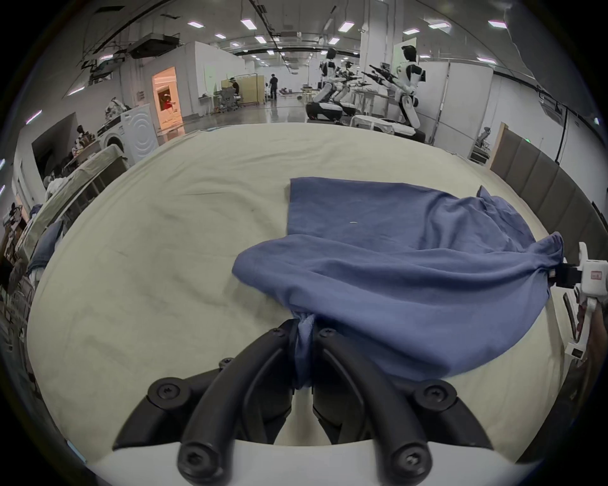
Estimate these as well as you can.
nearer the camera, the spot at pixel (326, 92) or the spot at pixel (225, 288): spot at pixel (225, 288)
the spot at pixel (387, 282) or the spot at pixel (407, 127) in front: spot at pixel (387, 282)
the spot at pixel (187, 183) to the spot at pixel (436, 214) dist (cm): 45
